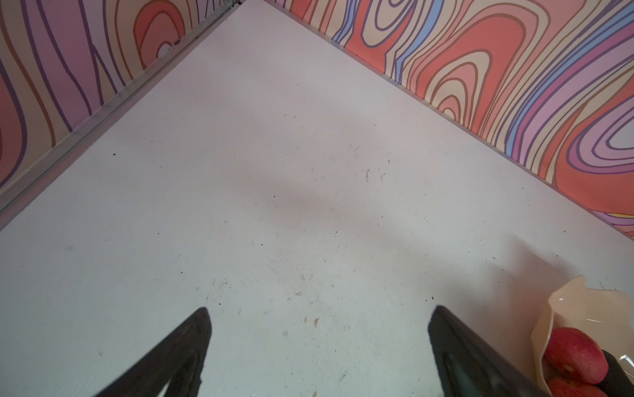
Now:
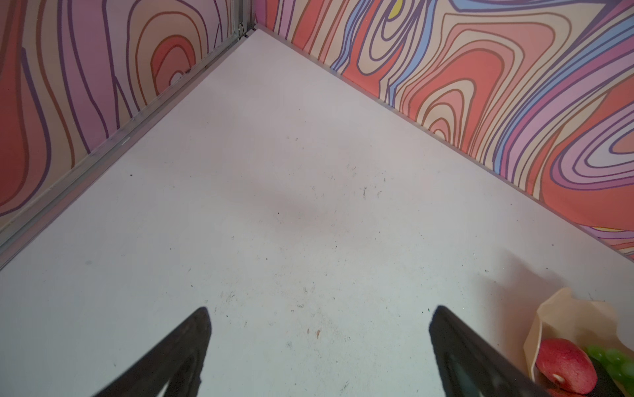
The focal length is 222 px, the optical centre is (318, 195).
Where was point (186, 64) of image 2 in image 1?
[174, 34]
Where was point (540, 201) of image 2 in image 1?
[552, 185]
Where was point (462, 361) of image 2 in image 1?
on the gripper
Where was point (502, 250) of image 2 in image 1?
[512, 236]
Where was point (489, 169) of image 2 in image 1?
[501, 151]
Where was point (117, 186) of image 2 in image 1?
[99, 166]
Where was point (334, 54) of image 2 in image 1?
[337, 23]
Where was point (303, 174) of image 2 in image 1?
[301, 154]
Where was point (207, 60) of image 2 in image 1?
[198, 30]
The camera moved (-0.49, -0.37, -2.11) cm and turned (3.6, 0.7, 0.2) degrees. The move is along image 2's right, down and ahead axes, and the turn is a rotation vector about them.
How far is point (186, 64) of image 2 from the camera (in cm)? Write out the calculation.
In image 1: (174, 34)
Lens distortion: small, but non-square pixels can throw off triangulation
Depth by eye: about 39.5 cm
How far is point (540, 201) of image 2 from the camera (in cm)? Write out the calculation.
In image 1: (552, 185)
Lens distortion: small
With the camera's turn undone = (552, 185) rotated by (-3.6, -0.7, -0.2) degrees = (546, 198)
Shift in x = 546 - 540 = 6 px, too small to triangulate
Depth by eye: about 53.7 cm
